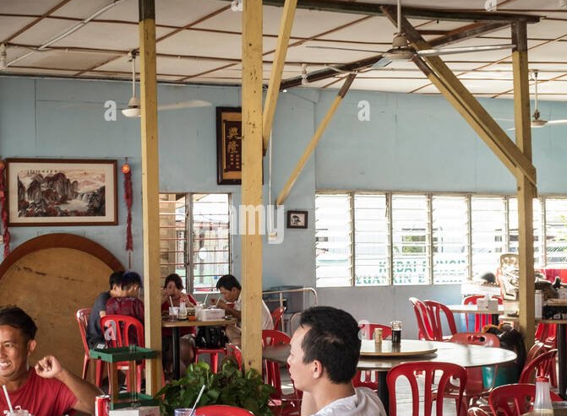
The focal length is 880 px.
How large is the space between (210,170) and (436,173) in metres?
3.83

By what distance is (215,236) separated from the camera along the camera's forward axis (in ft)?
39.9

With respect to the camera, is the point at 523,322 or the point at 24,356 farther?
the point at 523,322

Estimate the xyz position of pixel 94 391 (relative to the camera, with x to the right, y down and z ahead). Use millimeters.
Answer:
(-925, 899, 4208)

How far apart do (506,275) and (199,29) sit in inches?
257

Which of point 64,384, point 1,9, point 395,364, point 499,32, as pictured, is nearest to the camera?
point 64,384

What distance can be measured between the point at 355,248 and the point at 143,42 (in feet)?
21.2

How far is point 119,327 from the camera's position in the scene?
28.3 feet

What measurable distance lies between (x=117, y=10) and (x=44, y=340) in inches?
181

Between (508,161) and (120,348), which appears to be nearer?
(120,348)

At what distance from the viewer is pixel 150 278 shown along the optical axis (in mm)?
7827

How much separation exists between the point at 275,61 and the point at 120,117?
5.93 m

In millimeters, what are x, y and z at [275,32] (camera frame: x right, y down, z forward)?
(-94, -1835, 9338)

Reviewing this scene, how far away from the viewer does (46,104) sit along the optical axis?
11.2 metres

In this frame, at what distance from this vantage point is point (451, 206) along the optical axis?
554 inches

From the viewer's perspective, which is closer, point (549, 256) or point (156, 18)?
point (156, 18)

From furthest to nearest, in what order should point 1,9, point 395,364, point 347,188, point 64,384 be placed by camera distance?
point 347,188
point 1,9
point 395,364
point 64,384

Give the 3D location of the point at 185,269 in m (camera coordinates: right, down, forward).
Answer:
(-1.35, 0.85, 12.00)

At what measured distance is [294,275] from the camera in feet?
41.1

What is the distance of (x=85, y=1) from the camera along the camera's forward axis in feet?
26.1

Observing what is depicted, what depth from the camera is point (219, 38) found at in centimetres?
957

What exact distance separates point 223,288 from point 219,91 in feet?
11.3

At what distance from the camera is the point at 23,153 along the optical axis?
11.1 meters
